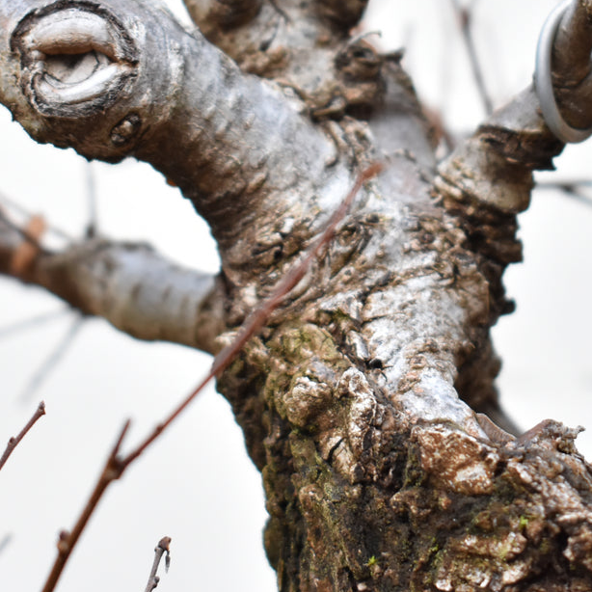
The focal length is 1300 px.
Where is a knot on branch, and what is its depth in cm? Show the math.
Pixel: (76, 63)
Endpoints: (38, 9), (132, 141)
Span in the image = √((132 - 38)² + (141 - 9)²) = 162 px
Actual span ≈ 2.8 cm
Distance = focal length × actual span / span in the image = 1300 × 2.8 / 162 = 22.5 cm
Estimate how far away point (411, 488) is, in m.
0.216
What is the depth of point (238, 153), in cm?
25.6
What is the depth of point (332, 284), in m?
0.250
